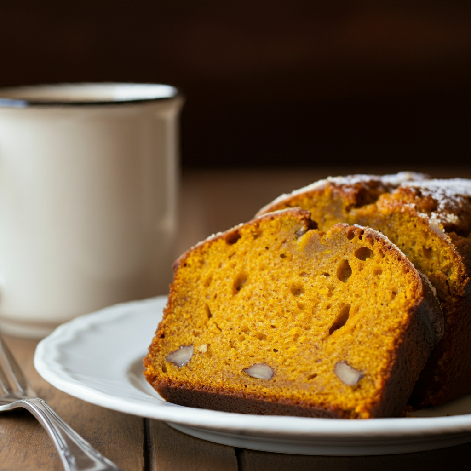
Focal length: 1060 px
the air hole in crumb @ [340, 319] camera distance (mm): 390
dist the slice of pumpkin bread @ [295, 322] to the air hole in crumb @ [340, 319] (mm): 18
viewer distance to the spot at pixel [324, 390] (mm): 370
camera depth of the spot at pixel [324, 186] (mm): 446
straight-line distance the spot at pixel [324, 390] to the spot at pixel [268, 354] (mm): 32
